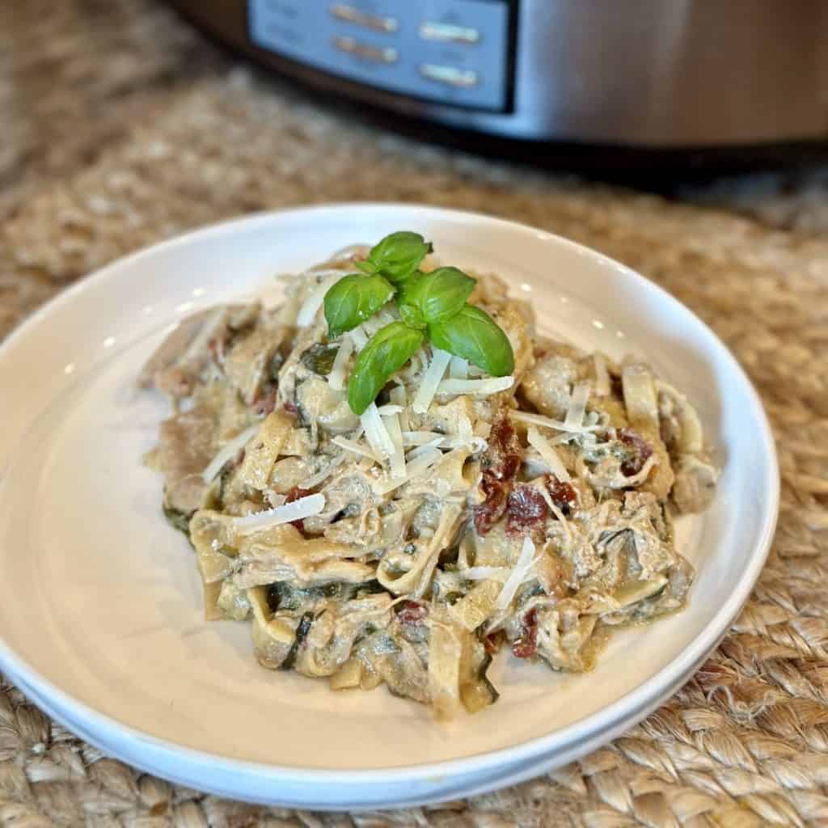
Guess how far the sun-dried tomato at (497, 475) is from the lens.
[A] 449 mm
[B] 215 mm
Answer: A
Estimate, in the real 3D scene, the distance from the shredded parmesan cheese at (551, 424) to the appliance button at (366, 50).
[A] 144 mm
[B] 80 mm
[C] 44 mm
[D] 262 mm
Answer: D
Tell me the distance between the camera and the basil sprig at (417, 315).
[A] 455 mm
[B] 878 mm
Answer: A
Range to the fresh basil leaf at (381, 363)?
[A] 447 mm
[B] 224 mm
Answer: A
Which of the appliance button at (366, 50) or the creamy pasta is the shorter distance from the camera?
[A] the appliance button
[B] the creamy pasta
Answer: B
